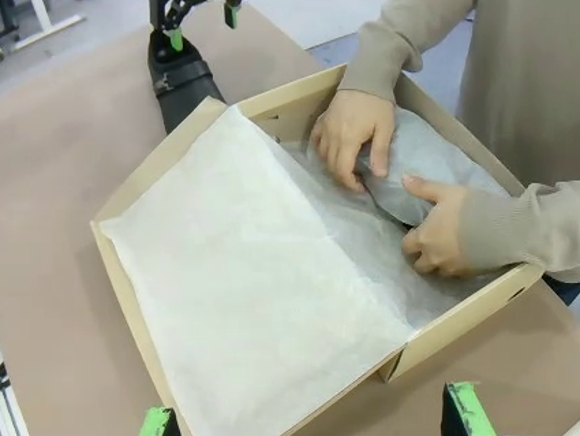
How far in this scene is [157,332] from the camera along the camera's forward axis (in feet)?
1.710

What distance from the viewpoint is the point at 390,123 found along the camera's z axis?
526 millimetres

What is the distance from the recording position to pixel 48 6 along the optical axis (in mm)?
2630

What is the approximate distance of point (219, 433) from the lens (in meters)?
0.451

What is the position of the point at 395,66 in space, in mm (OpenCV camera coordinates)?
(116, -170, 531)

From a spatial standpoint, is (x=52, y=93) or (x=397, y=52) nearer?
(x=397, y=52)

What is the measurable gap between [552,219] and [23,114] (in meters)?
0.887

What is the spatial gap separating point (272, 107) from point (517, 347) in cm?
38.0

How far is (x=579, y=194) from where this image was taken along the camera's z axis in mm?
380

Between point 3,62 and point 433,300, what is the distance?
8.877 ft

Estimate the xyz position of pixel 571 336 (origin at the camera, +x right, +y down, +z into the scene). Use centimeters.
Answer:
(29.2, 12.0, 45.0)

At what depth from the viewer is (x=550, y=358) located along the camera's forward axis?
44.1 cm

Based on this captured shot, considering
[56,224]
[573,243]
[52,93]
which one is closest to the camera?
[573,243]

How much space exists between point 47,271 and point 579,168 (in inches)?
26.65

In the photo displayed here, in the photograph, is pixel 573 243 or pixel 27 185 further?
pixel 27 185

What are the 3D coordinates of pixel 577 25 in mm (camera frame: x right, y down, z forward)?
(281, -195, 410)

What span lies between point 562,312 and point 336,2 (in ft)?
6.711

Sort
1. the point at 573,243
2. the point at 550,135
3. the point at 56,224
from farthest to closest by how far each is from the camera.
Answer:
the point at 56,224, the point at 550,135, the point at 573,243

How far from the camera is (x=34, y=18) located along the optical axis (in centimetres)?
255.9

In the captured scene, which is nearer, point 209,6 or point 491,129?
point 491,129

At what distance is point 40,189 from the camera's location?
71.3 centimetres

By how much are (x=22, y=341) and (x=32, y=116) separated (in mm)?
460

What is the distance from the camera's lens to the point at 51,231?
0.657 meters
